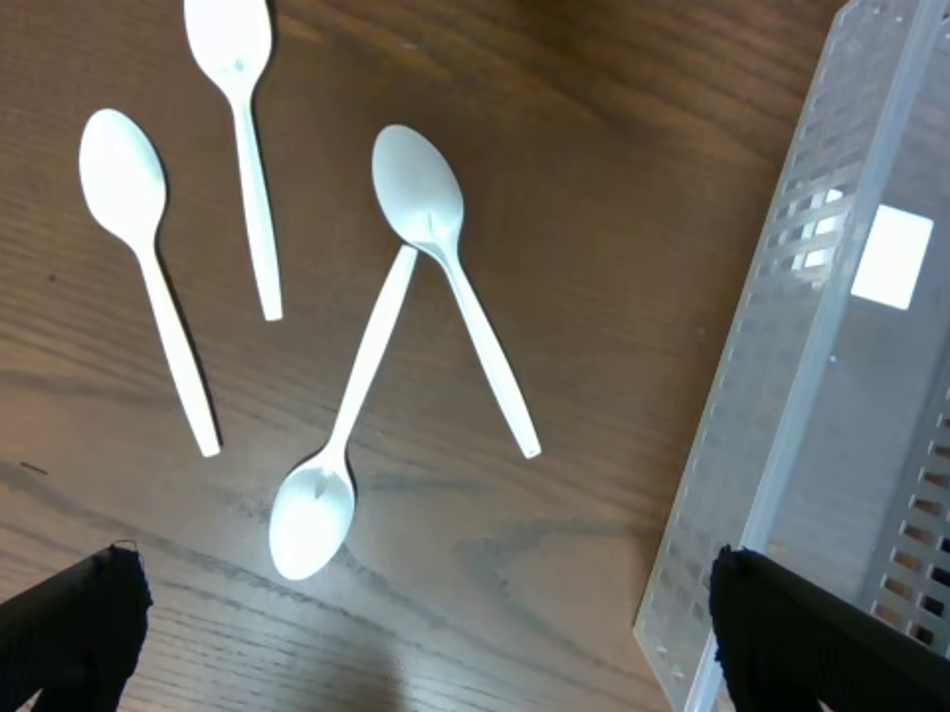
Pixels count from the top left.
distance, fingertips to the white spoon seen at column 121, row 169: 26.9 cm
the white bin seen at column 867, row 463 lateral position vs fingertips: right by 21.7 cm
camera depth of the white bin: 31.0 cm
